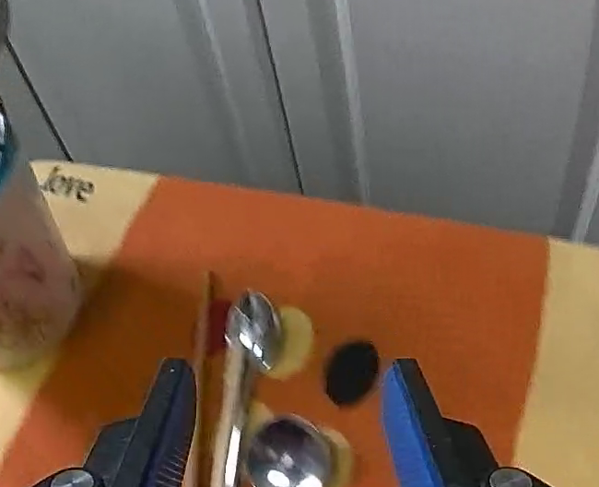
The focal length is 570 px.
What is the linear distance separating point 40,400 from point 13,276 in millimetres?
80

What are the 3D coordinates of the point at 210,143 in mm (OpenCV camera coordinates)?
(-125, -141, 790)

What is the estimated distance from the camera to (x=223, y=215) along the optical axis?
36.5 centimetres

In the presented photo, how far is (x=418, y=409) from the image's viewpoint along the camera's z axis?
0.102 m

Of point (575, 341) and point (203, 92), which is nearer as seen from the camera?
point (575, 341)

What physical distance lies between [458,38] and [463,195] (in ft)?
0.735

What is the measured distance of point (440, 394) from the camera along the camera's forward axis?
266mm

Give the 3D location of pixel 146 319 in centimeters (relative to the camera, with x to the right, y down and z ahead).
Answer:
(-8.9, 4.5, 32.2)

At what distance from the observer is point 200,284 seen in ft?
1.089

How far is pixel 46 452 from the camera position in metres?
0.274

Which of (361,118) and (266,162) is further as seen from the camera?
(266,162)

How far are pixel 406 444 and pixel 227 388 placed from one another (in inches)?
7.60

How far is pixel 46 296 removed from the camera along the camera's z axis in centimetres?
29.7

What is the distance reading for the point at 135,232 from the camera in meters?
0.369

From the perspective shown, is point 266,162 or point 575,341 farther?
point 266,162

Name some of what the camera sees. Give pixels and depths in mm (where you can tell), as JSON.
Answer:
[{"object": "cloth", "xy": [460, 315], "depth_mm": 291}, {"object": "long spoon", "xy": [252, 329], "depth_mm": 293}, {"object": "chopstick", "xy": [204, 408]}, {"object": "round spoon", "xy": [289, 463], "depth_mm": 236}]

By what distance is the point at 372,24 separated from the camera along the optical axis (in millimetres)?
542

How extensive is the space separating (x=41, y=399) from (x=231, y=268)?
5.44 inches
